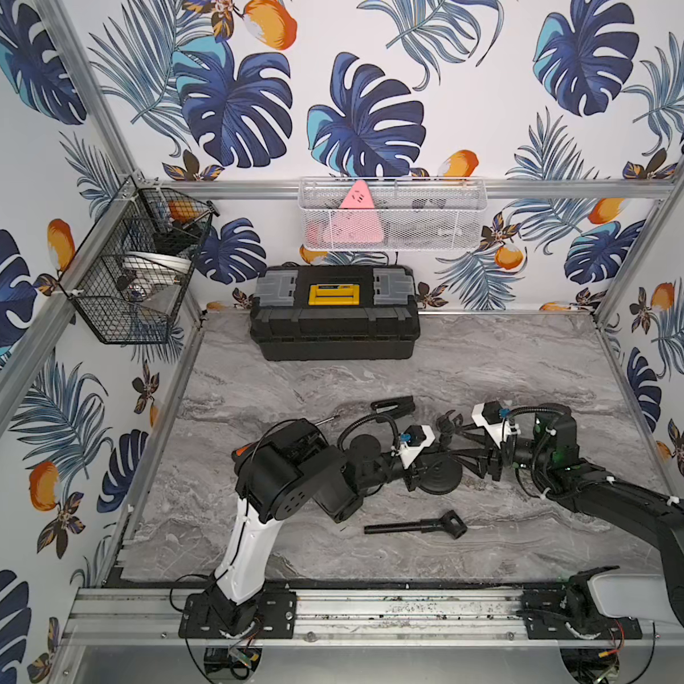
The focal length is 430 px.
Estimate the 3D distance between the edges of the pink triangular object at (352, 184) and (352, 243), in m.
0.122
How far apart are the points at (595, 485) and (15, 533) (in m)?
0.913
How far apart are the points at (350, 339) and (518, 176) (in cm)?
52.5
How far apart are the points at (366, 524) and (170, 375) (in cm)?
67.8
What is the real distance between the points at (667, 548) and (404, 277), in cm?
78.2
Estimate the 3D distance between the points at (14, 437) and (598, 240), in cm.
126.9
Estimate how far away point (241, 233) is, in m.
1.063
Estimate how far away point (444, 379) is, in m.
1.095
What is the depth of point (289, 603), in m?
0.767
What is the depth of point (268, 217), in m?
1.021
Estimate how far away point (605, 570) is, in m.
0.673
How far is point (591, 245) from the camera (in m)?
1.095
